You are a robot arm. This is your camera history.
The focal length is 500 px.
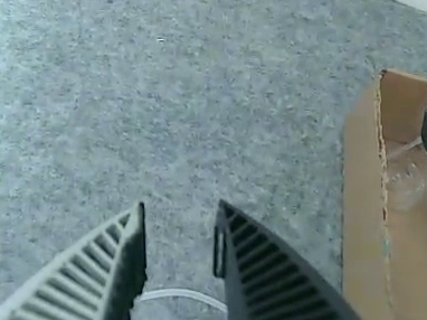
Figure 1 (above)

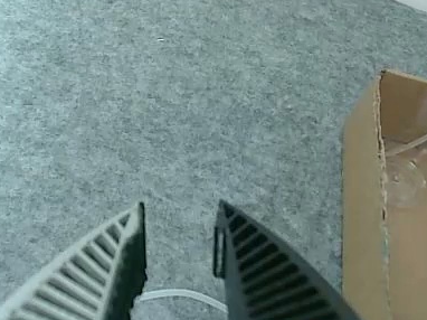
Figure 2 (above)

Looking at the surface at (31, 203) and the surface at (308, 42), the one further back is the surface at (308, 42).
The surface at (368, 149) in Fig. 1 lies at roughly twenty-nine centimetres from the camera.
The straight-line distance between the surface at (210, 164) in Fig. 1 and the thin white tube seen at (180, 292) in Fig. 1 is seven centimetres.
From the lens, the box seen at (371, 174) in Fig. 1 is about twenty-seven centimetres away.
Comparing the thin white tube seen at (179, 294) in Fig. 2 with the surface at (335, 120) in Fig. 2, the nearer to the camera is the thin white tube seen at (179, 294) in Fig. 2.
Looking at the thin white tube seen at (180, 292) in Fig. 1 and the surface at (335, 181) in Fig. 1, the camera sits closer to the thin white tube seen at (180, 292) in Fig. 1.
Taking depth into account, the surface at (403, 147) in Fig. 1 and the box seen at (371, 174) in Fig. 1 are seven centimetres apart.
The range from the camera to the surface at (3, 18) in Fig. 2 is thirty centimetres.
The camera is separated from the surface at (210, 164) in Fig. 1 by twenty-seven centimetres.
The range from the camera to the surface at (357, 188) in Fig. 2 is twenty-eight centimetres.
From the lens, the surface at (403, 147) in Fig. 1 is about thirty-three centimetres away.
